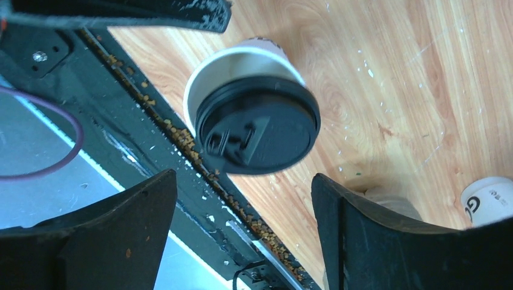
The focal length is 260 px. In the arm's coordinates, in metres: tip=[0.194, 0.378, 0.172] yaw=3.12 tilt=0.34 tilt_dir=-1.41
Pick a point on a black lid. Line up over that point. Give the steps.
Black lid: at (259, 115)
Going straight down, the gripper lands at: (248, 143)
Gap right in the image ≈ 0.007 m
Gap up in the image ≈ 0.024 m
Image right, in the arm's axes = (cos(yaw), sin(yaw)) = (cos(3.12), sin(3.12)) = (-1.000, 0.022)
Image up, in the arm's axes = (-sin(yaw), cos(yaw)) = (-0.022, -1.000)
Move = gap right × image right + gap up × image up = 0.007 × (-1.000, 0.022) + 0.024 × (-0.022, -1.000) = (-0.008, -0.024) m
Target = tip + move = (0.194, 0.378) + (-0.008, -0.024) = (0.186, 0.354) m
Distance to move = √((-0.008)² + (-0.024)²) = 0.025 m
Lined up before moving (within 0.02 m)? 0.025 ≥ 0.02, so no
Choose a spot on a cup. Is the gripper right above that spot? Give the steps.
Cup: at (487, 196)
Going straight down, the gripper lands at: (248, 143)
Gap right in the image ≈ 0.270 m
Gap up in the image ≈ -0.121 m
Image right, in the arm's axes = (cos(yaw), sin(yaw)) = (cos(3.12), sin(3.12)) = (-1.000, 0.022)
Image up, in the arm's axes = (-sin(yaw), cos(yaw)) = (-0.022, -1.000)
Move = gap right × image right + gap up × image up = 0.270 × (-1.000, 0.022) + (-0.121) × (-0.022, -1.000) = (-0.267, 0.127) m
Target = tip + move = (0.194, 0.378) + (-0.267, 0.127) = (-0.073, 0.505) m
Distance to move = √((-0.267)² + 0.127²) = 0.296 m
Lined up (within 0.02 m)? 0.296 ≥ 0.02, so no
